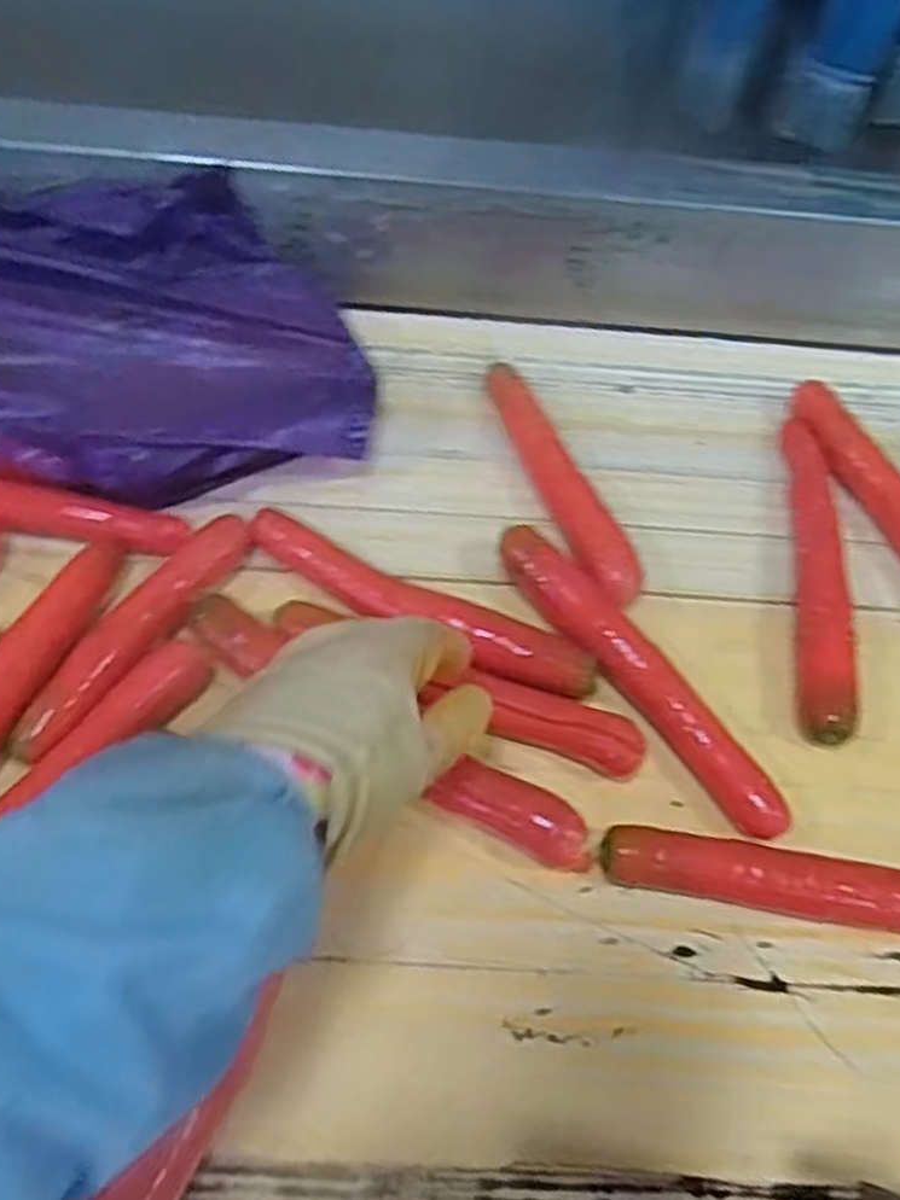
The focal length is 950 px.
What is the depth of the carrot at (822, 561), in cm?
63.0
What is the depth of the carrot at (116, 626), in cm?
57.6
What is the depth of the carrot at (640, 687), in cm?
57.3
